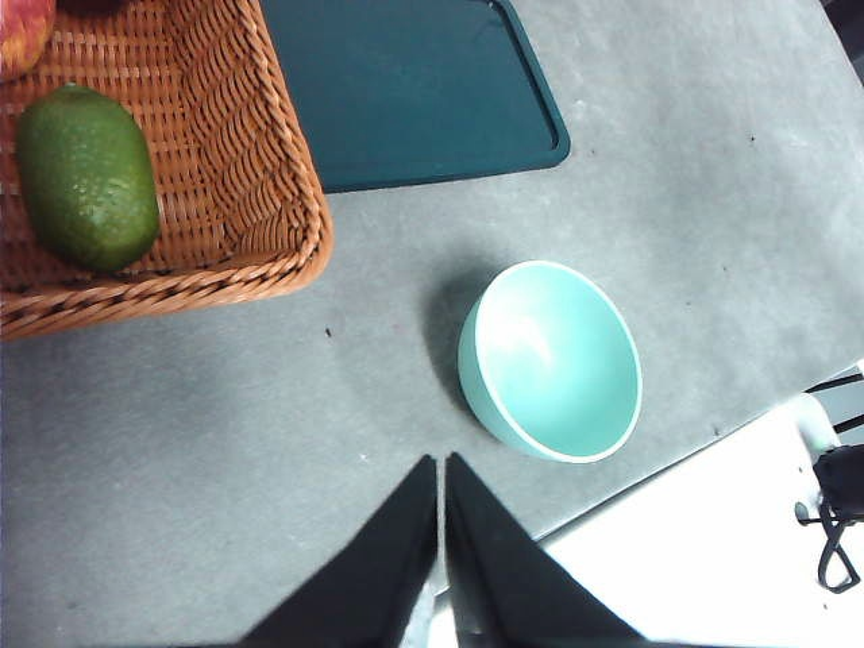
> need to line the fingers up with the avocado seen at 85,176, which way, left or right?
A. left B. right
A
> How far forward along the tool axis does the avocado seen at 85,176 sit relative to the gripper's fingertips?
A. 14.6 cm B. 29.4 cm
A
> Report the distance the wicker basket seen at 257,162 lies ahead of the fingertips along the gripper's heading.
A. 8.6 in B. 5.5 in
A
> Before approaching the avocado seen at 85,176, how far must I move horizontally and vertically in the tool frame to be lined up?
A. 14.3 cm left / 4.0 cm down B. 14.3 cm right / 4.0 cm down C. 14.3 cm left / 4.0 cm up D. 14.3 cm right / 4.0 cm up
C
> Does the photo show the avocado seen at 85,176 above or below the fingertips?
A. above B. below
A
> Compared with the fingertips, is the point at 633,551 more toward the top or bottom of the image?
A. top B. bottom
B
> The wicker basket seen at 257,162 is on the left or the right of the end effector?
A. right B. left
B
